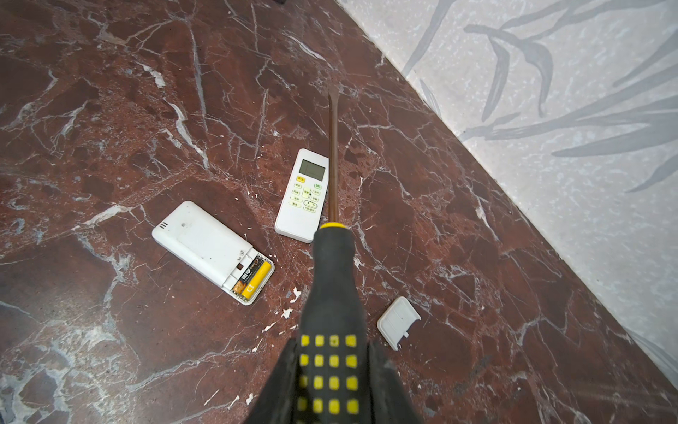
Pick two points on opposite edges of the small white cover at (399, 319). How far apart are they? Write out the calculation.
True size ≈ 5.5 cm
Edge pixels: (385, 337), (412, 306)
Size in pixels = sqrt((412 - 385)^2 + (337 - 306)^2) = 41 px
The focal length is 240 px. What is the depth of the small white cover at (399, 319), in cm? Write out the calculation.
Distance = focal length * true size / size in pixels = 240 * 5.5 / 41 = 32.2 cm
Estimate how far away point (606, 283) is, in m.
0.466
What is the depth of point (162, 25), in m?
0.399
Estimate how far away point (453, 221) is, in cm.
42.1
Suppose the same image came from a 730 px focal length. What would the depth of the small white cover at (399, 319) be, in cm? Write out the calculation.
Distance = focal length * true size / size in pixels = 730 * 5.5 / 41 = 97.9 cm
